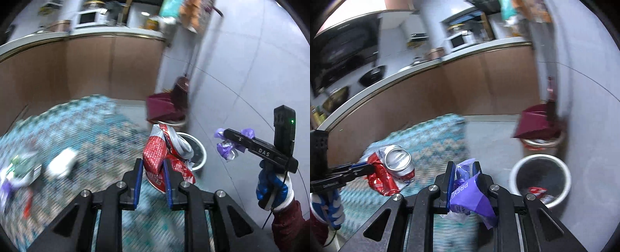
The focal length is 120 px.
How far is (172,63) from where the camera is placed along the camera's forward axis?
834mm

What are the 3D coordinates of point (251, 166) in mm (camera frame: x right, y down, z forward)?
(401, 146, 345)

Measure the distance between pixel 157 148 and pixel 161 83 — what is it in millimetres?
1025

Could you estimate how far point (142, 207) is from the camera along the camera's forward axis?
0.590 ft

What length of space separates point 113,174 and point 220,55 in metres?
0.711

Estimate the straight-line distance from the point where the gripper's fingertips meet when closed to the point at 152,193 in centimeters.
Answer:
11.2

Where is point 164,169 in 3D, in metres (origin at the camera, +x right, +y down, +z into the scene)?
(0.010, 0.036, 0.106)

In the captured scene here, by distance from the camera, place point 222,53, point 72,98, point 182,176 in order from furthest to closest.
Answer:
point 72,98
point 222,53
point 182,176

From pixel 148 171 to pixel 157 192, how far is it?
11.8cm

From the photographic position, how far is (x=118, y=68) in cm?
94.0

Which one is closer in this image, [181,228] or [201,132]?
[181,228]

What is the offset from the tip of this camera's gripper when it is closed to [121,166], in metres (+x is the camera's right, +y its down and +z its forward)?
(-0.066, 0.040, 0.103)

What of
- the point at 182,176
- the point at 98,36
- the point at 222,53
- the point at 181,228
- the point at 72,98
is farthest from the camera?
the point at 72,98

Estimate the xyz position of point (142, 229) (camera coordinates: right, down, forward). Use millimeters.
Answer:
(-18, 166, 149)

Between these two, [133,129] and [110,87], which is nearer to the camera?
[133,129]

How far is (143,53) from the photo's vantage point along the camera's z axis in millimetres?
886

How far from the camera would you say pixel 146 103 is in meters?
0.806

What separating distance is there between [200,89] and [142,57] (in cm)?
59.3

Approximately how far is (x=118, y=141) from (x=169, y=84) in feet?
2.689

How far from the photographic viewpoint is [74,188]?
0.170 m

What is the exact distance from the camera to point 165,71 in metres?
0.915

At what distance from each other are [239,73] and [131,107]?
1.066 m

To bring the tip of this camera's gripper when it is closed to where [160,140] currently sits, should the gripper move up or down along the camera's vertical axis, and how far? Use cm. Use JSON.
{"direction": "up", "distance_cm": 2.3}

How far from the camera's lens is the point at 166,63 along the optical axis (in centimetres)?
88.3

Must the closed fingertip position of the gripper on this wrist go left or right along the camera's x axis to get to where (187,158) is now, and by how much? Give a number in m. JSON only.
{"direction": "right", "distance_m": 0.049}

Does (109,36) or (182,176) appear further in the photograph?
(109,36)

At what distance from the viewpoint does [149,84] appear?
112.8 cm
